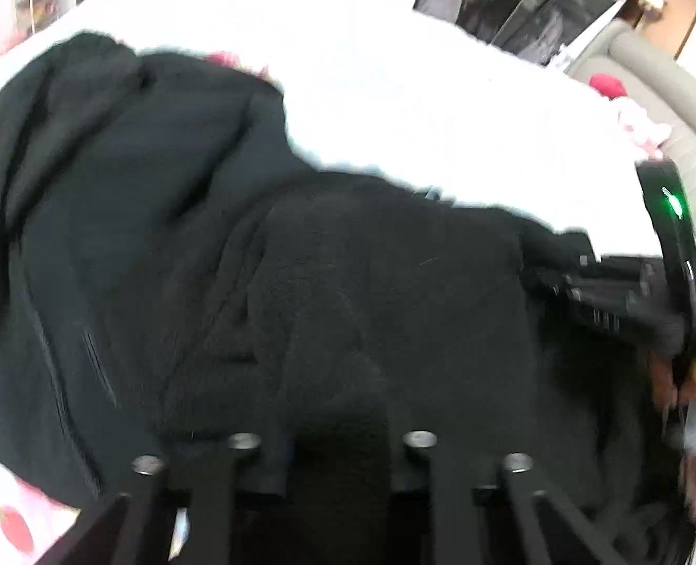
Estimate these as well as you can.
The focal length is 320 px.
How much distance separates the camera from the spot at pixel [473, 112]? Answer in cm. 50 cm
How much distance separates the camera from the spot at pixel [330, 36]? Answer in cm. 56 cm
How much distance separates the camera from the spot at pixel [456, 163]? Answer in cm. 37 cm
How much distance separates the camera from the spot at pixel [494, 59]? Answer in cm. 70 cm
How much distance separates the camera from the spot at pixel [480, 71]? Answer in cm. 63 cm
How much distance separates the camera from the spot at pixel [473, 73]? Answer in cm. 61 cm
